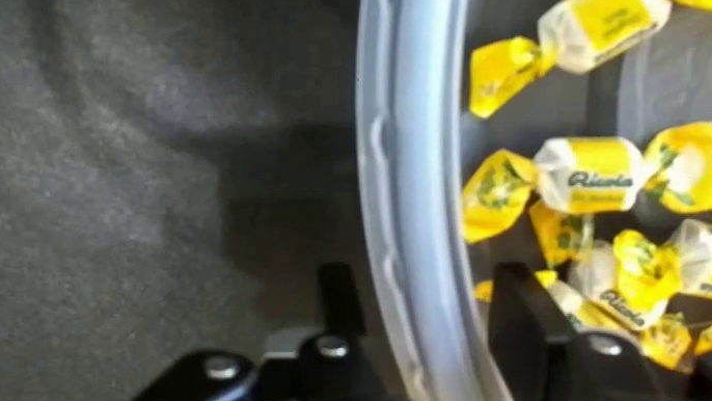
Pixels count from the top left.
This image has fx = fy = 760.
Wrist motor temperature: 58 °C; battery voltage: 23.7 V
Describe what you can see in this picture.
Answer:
Black gripper fingers are at the rim of a clear container holding yellow and white wrapped Ricola candies, beside a dark gray surface.
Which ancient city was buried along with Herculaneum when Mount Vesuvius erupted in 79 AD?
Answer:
Pompeii
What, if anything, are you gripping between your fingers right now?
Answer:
The rim of a clear container
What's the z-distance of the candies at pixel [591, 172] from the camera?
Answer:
approximately 7.2 inches
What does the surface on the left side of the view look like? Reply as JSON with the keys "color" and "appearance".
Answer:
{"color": "dark gray", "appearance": "plain, with shadows on it"}
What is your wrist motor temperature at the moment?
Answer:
58 °C
